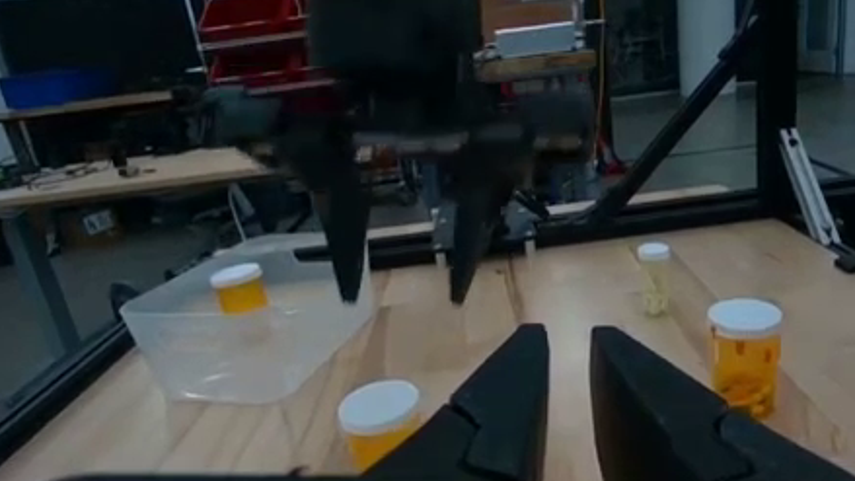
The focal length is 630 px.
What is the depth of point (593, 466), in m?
0.380
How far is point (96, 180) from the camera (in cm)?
236.6
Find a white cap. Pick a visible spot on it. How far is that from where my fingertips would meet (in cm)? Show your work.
Where the fingertips would meet: at (579, 361), depth ≈ 11.0 cm
White cap: at (380, 407), depth ≈ 34.7 cm
Forward = object depth - fingertip depth = 34.7 - 11.0 = 23.7 cm
Right of the fingertips ≈ -8.7 cm
Down from the fingertips ≈ 6.7 cm
Straight-line distance = sqrt(forward^2 + right^2 + down^2) = sqrt(23.7^2 + (-8.7)^2 + 6.7^2) = 26.1 cm
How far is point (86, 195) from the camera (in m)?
2.192
